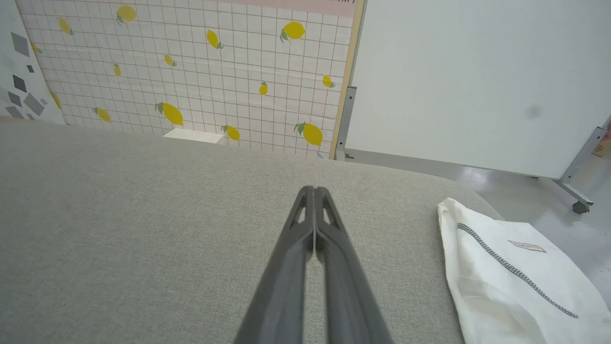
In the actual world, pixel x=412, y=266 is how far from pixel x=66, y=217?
Pixel x=412, y=266 and pixel x=66, y=217 are 40.7 centimeters apart.
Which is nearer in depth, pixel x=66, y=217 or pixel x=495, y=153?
When pixel x=66, y=217 and pixel x=495, y=153 are compared by distance to the camera, the closer is pixel x=66, y=217.
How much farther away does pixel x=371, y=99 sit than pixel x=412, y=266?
With pixel x=412, y=266 set to zero depth, pixel x=371, y=99 sits at 76.0 centimeters.
